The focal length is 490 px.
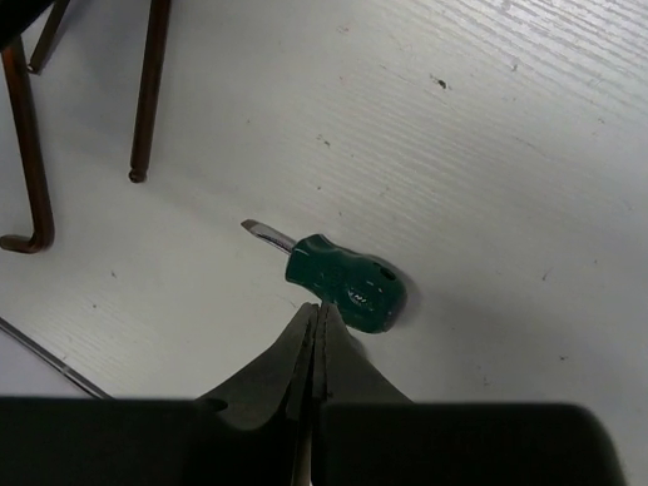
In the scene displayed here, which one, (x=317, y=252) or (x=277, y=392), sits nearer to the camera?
(x=277, y=392)

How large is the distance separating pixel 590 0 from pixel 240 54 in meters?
0.157

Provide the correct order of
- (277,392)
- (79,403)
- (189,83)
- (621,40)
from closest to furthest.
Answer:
(79,403) < (277,392) < (621,40) < (189,83)

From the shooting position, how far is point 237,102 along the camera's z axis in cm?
25.7

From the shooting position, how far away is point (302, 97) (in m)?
0.242

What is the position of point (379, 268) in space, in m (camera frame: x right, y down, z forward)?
(0.026, 0.012, 0.230)

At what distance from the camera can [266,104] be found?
0.251m

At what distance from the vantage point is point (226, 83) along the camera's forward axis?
0.842ft

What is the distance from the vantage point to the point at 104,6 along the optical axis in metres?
0.273

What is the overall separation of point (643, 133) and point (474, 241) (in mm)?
80

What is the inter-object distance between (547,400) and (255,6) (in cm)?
23.8

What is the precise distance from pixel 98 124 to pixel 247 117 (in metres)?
0.103

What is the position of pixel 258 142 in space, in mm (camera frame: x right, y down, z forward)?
(-34, -52, 258)

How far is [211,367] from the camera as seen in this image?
31.7cm

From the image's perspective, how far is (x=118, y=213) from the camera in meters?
0.311

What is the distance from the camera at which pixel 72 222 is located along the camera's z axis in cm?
33.0

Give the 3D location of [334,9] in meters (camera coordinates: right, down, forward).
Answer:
(0.005, -0.106, 0.225)

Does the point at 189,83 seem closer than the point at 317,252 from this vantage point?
No

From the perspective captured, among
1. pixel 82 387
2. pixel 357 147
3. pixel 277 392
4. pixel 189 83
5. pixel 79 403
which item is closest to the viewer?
pixel 79 403

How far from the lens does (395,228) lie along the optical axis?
0.792 feet

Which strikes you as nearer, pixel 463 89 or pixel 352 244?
pixel 463 89

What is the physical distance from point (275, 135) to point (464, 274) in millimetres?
117

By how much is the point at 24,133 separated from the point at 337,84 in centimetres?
21.2
